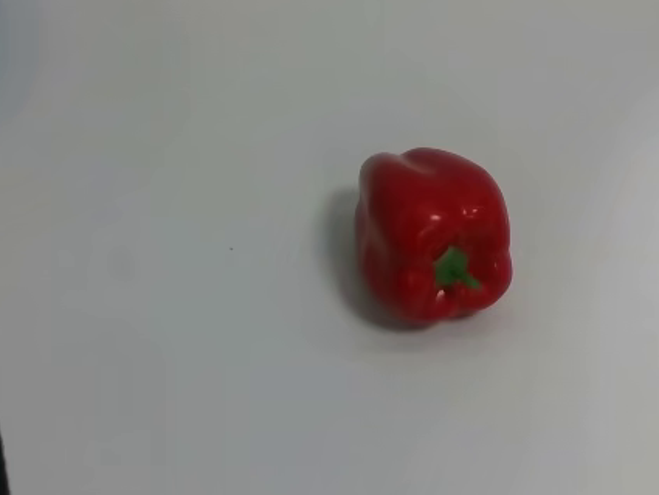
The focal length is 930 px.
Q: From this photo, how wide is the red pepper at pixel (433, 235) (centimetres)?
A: The red pepper at pixel (433, 235): about 7.1 centimetres.
